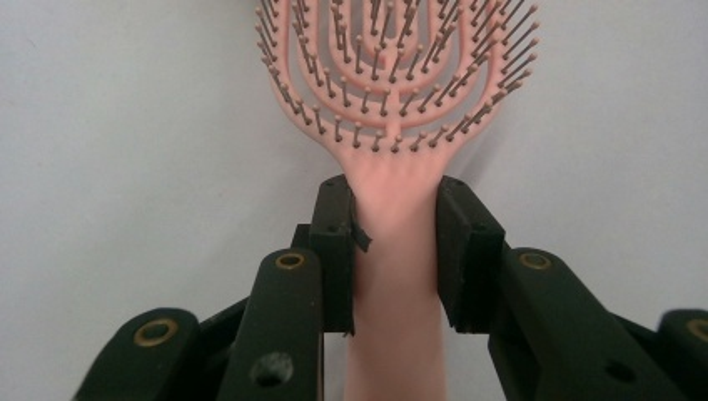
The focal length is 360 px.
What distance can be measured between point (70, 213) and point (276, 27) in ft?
0.356

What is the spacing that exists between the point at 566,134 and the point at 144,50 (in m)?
0.174

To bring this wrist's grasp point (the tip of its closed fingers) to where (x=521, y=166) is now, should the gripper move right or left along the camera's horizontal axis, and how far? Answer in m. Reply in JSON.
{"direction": "right", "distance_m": 0.052}

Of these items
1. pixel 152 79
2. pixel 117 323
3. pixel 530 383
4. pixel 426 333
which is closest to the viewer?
pixel 530 383

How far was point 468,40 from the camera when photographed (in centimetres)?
9.1

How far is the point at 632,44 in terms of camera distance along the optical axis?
0.144 meters

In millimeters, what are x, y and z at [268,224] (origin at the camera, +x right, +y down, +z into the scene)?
(-31, 9, 132)

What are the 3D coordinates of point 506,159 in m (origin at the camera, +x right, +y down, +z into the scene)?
(0.058, -0.015, 0.134)

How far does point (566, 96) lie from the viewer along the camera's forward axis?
139mm

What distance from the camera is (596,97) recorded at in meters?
0.139

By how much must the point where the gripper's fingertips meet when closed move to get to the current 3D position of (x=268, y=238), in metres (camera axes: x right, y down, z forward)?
(-0.041, 0.007, 0.019)

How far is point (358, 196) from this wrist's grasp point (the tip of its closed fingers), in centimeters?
1.9

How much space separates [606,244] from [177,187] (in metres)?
0.157

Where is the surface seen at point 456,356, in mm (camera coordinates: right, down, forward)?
(34, 51, 118)

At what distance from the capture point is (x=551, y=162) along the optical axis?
0.133 meters

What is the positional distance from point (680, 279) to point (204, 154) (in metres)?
0.175

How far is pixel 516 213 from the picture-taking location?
13.0 cm

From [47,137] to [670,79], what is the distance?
0.812ft

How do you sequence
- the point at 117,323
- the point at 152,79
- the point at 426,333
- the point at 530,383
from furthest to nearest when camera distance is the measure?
the point at 152,79 > the point at 117,323 > the point at 426,333 > the point at 530,383

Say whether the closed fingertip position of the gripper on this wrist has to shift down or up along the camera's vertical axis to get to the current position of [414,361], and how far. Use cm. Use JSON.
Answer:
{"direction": "down", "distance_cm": 3.5}

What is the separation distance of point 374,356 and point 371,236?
3.1 centimetres

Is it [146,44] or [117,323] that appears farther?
[146,44]

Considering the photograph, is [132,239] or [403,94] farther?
[132,239]

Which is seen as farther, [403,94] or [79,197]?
[79,197]

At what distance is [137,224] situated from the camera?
5.29 inches

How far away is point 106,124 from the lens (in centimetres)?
14.5

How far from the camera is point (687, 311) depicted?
6.1cm
